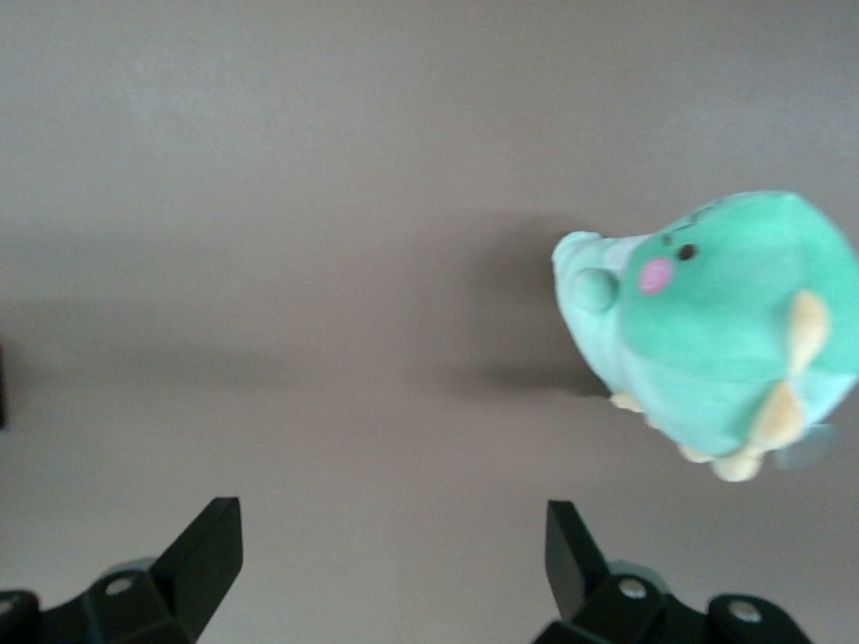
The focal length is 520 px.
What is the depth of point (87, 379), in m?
0.414
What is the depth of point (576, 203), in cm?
36.8
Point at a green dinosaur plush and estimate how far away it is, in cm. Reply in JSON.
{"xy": [714, 322], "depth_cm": 21.8}
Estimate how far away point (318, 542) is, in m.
0.452
